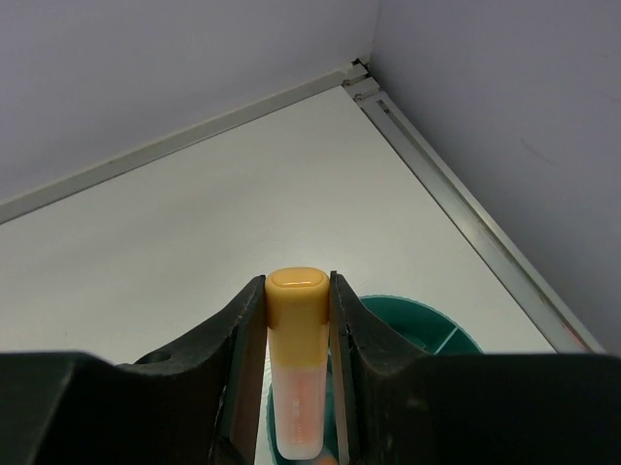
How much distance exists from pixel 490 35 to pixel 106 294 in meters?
0.428

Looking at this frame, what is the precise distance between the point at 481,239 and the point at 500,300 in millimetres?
73

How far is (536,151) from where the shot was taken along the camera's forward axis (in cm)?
35.4

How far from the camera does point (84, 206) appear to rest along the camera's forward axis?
40.1 cm

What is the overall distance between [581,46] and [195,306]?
377mm

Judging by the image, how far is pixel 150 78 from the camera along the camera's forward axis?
1.265ft

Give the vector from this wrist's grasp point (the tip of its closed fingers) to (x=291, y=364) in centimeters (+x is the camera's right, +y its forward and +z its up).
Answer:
(-0.3, 0.2, -3.2)

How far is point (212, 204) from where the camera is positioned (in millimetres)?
406

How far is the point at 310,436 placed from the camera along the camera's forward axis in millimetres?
176

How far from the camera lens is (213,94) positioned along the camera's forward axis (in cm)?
44.3

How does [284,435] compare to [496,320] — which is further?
[496,320]

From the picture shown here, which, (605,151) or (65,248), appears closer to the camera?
(605,151)

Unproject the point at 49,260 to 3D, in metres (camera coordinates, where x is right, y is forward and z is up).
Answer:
(-0.258, 0.373, -0.024)

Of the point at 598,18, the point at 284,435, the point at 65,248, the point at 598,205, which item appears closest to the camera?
the point at 284,435

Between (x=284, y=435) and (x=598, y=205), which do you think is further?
(x=598, y=205)

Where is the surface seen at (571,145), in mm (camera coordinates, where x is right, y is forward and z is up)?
(219, 321, 76)

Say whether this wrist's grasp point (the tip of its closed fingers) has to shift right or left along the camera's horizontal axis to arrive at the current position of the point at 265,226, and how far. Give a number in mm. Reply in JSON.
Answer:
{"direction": "left", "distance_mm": 43}

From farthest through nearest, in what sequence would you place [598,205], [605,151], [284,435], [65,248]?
[65,248]
[598,205]
[605,151]
[284,435]

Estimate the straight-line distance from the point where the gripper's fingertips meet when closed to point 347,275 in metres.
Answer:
0.229

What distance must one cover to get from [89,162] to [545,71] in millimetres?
459

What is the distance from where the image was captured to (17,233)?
1.264ft

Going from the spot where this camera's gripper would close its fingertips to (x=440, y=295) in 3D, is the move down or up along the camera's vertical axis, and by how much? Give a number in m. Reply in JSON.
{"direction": "down", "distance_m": 0.039}

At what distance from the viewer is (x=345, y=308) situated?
0.352 feet

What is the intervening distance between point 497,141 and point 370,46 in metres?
0.229

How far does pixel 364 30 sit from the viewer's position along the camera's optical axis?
0.485 meters

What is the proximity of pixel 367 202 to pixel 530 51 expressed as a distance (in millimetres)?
196

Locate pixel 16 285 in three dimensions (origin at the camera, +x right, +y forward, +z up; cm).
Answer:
(-28.2, 36.1, -4.8)
